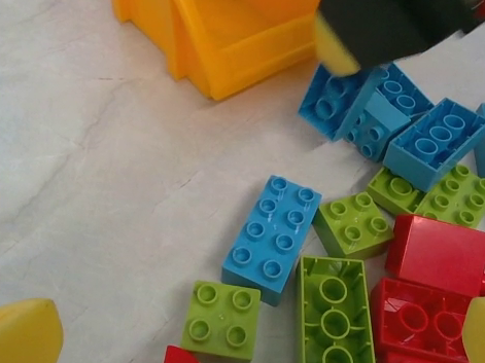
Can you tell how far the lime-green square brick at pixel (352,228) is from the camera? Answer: Somewhere near 21.2 cm.
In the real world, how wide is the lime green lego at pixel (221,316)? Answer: Close to 3.1 cm.
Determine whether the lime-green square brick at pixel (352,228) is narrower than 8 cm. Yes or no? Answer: yes
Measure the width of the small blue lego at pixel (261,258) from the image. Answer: Approximately 3.1 cm.
